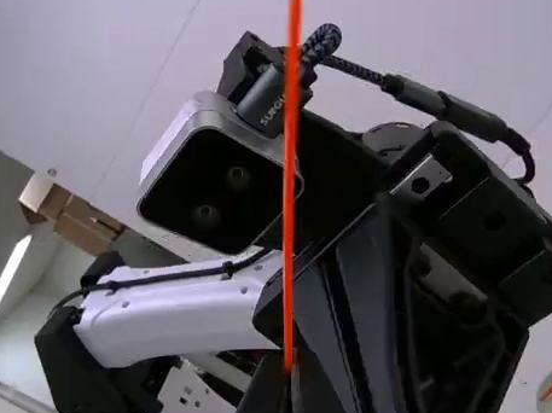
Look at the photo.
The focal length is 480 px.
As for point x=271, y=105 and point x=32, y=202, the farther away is point x=32, y=202.
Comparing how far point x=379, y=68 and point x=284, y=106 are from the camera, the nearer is point x=284, y=106.
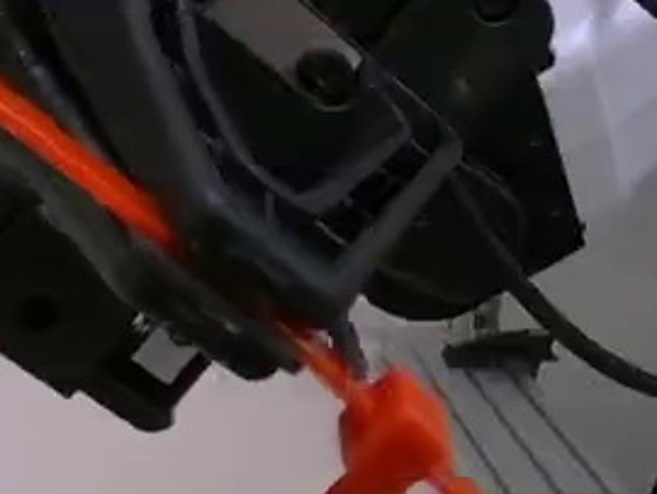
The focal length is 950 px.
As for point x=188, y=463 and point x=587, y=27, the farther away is point x=188, y=463.
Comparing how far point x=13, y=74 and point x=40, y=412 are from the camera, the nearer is point x=13, y=74.
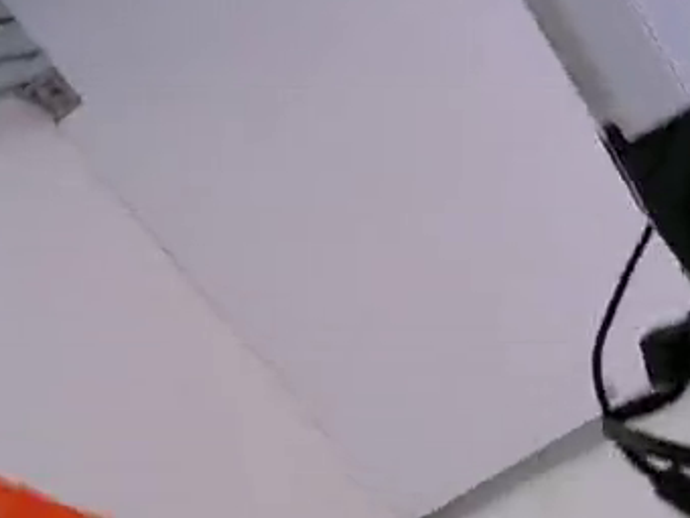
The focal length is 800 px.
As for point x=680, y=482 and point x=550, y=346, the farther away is point x=550, y=346.
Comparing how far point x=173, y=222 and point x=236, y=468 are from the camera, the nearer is point x=236, y=468.
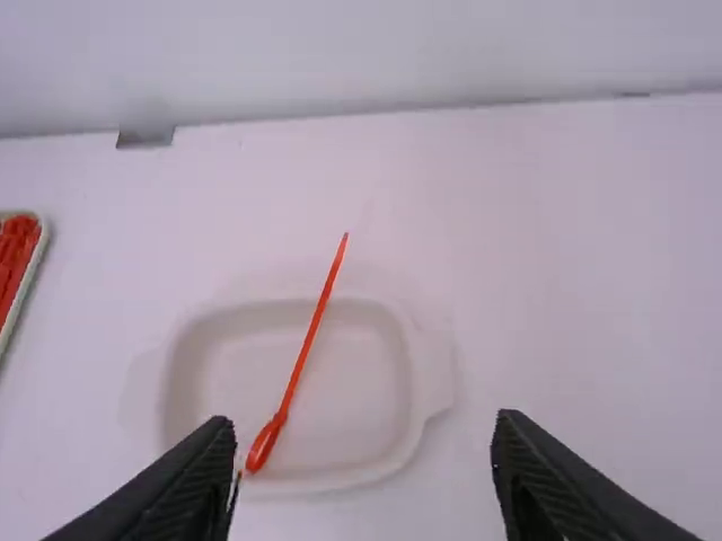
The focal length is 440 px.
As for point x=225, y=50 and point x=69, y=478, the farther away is point x=225, y=50.
